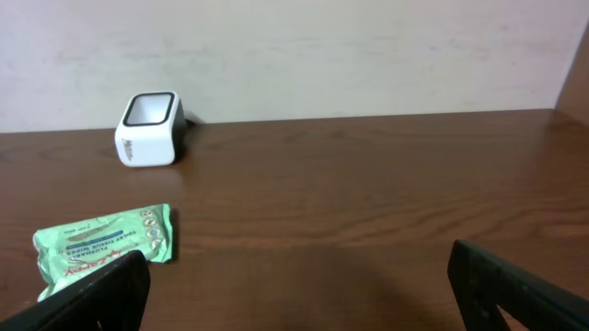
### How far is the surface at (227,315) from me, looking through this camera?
About 25.5 cm.

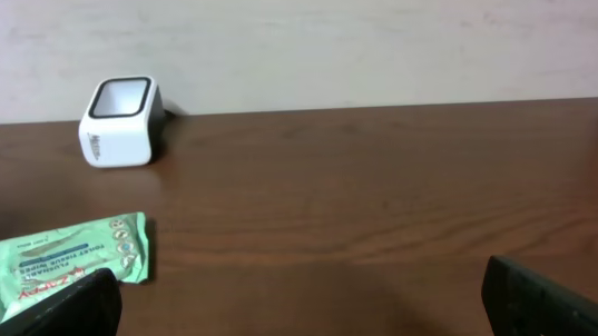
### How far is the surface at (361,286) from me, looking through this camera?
About 29.7 cm.

